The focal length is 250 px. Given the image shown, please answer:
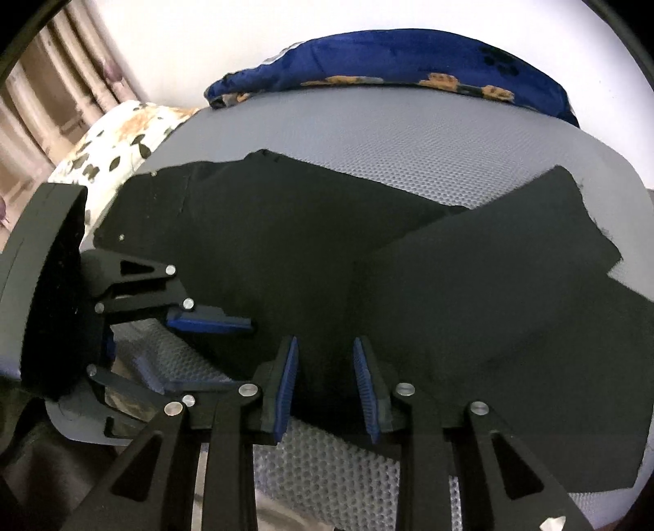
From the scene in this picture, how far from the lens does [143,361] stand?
0.180 metres

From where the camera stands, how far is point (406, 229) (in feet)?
0.581

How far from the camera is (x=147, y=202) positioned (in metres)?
0.284

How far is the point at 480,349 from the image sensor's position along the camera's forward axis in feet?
0.407

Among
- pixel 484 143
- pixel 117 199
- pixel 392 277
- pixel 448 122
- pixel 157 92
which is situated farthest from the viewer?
pixel 157 92

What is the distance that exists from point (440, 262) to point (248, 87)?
1.924ft

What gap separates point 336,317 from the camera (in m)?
0.159

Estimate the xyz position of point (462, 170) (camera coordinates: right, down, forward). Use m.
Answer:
(0.135, -0.104, 0.208)

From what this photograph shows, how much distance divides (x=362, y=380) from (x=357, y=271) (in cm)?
9.0

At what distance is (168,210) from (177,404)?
0.906 feet

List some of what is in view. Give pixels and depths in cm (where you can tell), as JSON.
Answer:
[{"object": "grey mesh mat", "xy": [409, 139]}, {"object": "black pants", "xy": [311, 253], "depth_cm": 18.4}]

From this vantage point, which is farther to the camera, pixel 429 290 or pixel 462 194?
pixel 462 194

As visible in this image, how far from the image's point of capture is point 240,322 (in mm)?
155

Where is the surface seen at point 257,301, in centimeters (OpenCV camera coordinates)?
(-4.9, 1.8, 17.5)

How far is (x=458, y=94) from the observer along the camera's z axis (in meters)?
0.299

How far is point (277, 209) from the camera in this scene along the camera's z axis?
21.2cm

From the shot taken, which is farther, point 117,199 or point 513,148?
point 117,199

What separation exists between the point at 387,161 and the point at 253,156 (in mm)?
155
